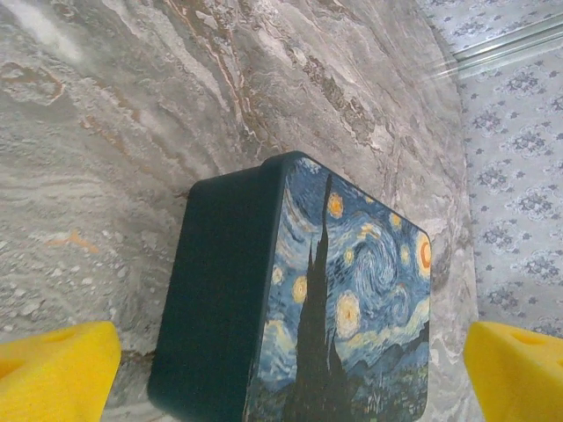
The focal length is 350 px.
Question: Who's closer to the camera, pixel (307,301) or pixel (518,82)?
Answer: Pixel (307,301).

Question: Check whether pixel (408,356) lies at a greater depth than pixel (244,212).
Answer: Yes.

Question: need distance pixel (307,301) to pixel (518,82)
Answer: 73.0 centimetres.

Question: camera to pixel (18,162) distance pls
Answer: 13.9 centimetres.

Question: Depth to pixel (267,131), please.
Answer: 25.1 centimetres.

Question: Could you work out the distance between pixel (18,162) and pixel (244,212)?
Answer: 9.4 centimetres.

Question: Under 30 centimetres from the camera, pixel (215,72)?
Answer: Yes.

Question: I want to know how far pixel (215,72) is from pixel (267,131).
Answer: 5.4 centimetres.

